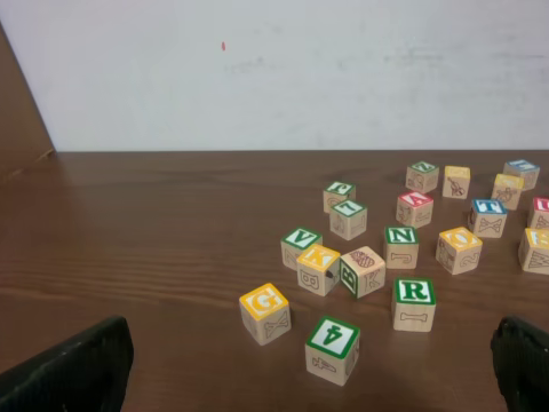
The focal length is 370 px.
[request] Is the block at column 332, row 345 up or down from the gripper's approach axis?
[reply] down
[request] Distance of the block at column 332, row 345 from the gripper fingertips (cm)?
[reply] around 17.3 centimeters
